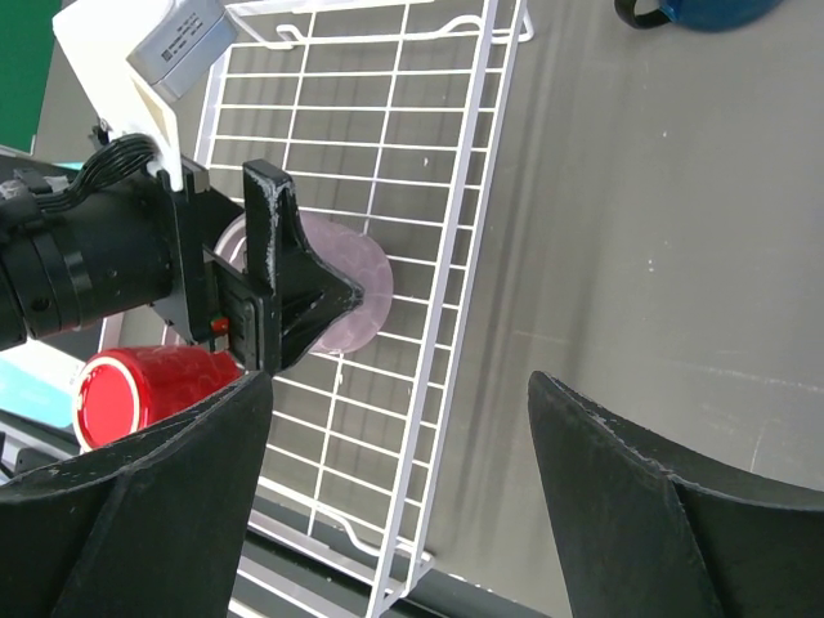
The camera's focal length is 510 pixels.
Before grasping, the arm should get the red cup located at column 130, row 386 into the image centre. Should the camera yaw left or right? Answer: left
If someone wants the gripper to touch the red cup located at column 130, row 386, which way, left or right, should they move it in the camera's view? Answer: left
